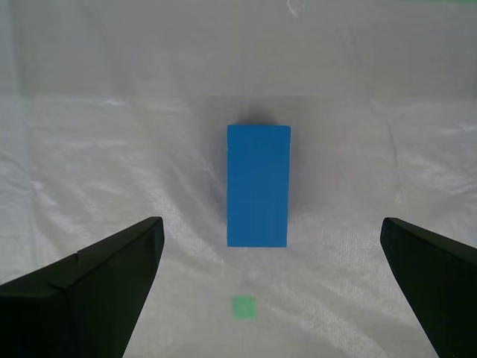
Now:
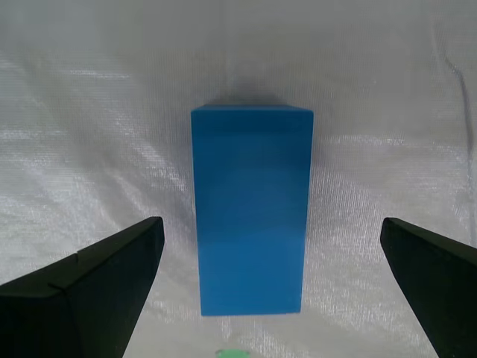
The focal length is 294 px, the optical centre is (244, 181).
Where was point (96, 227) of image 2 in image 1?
[160, 202]
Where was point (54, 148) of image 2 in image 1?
[140, 151]
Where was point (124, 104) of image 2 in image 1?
[184, 125]
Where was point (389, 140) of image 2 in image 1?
[344, 149]
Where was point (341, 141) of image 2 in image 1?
[314, 149]
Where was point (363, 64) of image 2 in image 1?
[324, 103]
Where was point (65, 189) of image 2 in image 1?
[143, 177]
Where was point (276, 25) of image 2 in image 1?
[273, 82]
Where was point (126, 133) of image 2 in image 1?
[184, 143]
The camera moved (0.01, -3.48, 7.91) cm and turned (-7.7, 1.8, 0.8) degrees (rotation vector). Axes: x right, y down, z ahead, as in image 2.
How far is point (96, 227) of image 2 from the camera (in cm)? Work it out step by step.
In image 1: (160, 202)
Lens distortion: small
Without the rotation = (160, 202) rotated by (7.7, -1.8, -0.8) degrees = (150, 164)
Parallax in y = 164 − 227 = -63 px
Pixels from centre = 164 − 181 = -17 px
Depth = (focal length × move down − pixels from centre × move ahead) ÷ parallax = (294 × (-3.48) − (-17) × 7.91) ÷ (-63) = (-1023.12 − (-134.47)) ÷ (-63) = -888.65 ÷ (-63) = 14.1 cm
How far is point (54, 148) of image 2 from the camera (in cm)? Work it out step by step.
In image 1: (140, 151)
Lens distortion: small
Without the rotation = (140, 151) rotated by (7.7, -1.8, -0.8) degrees = (126, 111)
Parallax in x = 126 − 54 = 72 px
Pixels from centre = 126 − 244 = -118 px
Depth = (focal length × move right − pixels from centre × move ahead) ÷ parallax = (294 × 0.01 − (-118) × 7.91) ÷ 72 = (2.94 − (-933.38)) ÷ 72 = 936.32 ÷ 72 = 13.0 cm
